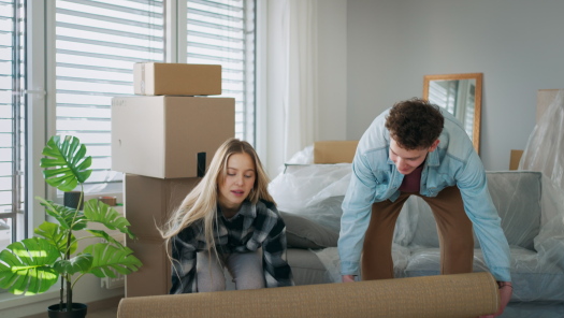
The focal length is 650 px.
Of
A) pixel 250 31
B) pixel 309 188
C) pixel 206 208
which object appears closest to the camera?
pixel 206 208

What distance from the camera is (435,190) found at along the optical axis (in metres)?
2.19

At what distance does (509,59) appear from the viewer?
431cm

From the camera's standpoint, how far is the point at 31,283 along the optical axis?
8.79ft

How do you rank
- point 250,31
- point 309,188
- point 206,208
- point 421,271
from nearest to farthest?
point 206,208
point 421,271
point 309,188
point 250,31

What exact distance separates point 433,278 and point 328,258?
0.77 meters

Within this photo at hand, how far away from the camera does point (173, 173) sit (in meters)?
2.86

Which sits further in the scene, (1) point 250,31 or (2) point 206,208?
(1) point 250,31

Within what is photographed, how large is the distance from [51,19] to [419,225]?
2066 millimetres

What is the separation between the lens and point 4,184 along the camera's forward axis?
3.16m

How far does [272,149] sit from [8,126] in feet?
6.54

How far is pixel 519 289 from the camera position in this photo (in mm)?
2593

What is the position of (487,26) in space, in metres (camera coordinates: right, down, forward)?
(1.39, -0.90, 4.41)

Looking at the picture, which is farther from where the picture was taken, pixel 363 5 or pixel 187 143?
pixel 363 5

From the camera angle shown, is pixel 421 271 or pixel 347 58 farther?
pixel 347 58

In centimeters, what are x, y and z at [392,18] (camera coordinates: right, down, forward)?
(83, -105, 490)

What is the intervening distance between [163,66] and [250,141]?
181 centimetres

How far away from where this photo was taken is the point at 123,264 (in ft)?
10.1

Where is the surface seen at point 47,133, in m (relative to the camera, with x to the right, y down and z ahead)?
(-1.18, -0.13, 3.28)

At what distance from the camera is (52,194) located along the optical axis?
3328 mm

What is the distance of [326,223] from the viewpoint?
3.05 m

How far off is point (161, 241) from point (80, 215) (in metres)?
0.38

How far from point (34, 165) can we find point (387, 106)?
2.70m
